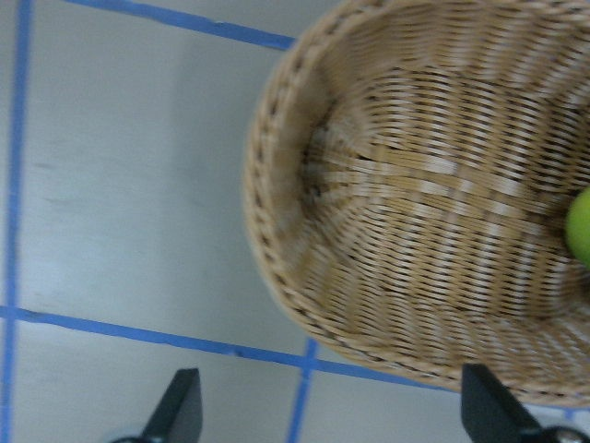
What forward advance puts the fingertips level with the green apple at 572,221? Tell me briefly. Roughly 15.8 centimeters.
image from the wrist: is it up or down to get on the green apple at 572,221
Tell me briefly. Move the hand up.
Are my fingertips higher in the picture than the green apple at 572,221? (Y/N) N.
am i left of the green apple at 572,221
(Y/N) Y
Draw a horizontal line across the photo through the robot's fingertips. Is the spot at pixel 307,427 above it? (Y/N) N.
